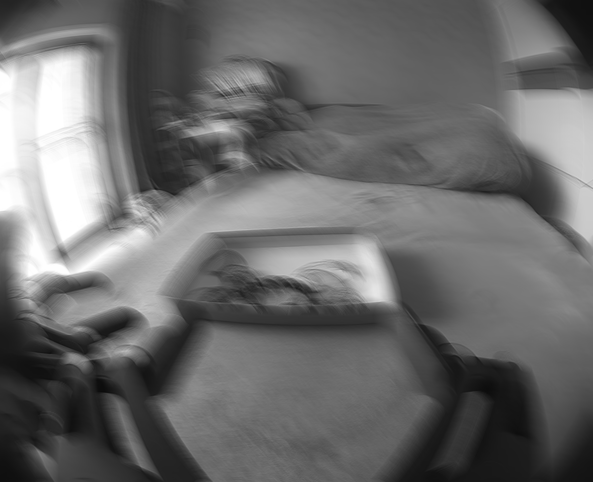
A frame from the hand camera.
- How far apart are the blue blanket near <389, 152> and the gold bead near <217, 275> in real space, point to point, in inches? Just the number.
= 32.2
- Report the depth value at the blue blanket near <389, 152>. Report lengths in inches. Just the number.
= 32.5
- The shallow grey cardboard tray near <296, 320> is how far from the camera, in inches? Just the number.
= 10.0
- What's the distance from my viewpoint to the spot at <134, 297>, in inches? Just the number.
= 12.9
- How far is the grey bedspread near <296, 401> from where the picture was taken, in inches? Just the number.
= 7.1
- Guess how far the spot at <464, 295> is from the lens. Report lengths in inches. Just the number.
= 10.5
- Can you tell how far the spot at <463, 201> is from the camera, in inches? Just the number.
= 24.1
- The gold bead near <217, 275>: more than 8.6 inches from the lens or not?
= yep
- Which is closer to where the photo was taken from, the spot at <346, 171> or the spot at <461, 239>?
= spot at <461, 239>
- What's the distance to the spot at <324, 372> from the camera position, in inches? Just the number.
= 8.2
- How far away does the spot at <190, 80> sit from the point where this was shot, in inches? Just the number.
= 66.4
